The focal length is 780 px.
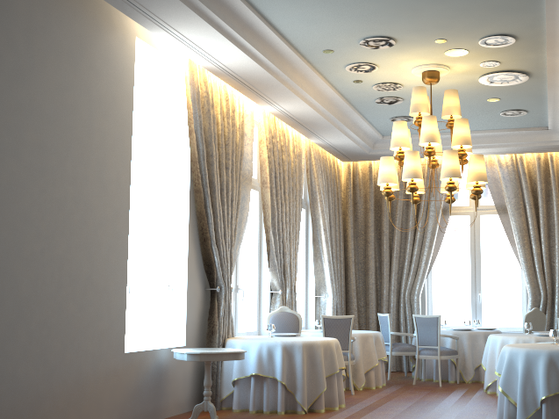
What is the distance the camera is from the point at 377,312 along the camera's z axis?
49.4ft

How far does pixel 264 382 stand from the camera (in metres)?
9.13

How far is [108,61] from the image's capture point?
25.5 ft

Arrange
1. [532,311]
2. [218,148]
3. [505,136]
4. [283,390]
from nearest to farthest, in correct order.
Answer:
[283,390] → [218,148] → [532,311] → [505,136]

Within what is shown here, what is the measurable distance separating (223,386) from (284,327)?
178 cm

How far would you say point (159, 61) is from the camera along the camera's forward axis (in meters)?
9.12

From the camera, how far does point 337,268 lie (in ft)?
48.1

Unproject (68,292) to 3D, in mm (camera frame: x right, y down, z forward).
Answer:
(-1879, 737, 7032)

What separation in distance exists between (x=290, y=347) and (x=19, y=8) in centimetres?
479

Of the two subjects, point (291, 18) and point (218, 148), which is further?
point (218, 148)

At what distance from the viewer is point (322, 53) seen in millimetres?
9529

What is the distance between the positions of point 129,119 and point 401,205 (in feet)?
26.0

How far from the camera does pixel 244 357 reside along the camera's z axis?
843 cm

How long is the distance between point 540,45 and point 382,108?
11.3ft

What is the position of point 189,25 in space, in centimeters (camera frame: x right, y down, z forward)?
(-91, -186, 794)

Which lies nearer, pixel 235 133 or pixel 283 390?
pixel 283 390

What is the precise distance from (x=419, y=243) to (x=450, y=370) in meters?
2.84

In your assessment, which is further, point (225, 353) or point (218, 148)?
point (218, 148)

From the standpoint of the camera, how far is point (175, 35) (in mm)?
8236

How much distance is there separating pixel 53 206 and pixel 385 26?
4.11m

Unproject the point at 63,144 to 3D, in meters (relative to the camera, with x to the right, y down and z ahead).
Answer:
(-1.92, -0.58, 7.02)

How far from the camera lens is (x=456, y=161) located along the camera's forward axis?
9287 mm

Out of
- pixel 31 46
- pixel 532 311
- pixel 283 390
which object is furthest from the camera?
pixel 532 311
